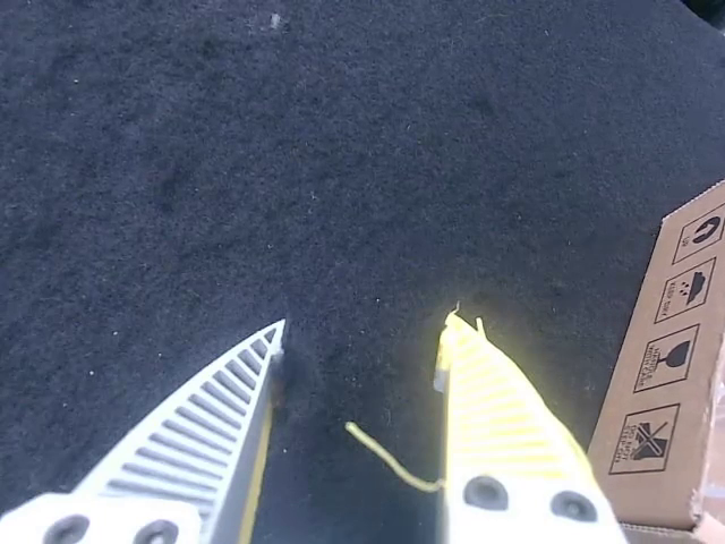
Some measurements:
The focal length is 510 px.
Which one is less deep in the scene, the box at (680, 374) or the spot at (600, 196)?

The box at (680, 374).

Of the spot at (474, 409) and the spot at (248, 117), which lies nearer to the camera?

The spot at (474, 409).

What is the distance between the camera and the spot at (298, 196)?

19.9 centimetres.

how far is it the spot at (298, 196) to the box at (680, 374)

14.3 centimetres.

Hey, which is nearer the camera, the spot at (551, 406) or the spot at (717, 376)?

The spot at (717, 376).

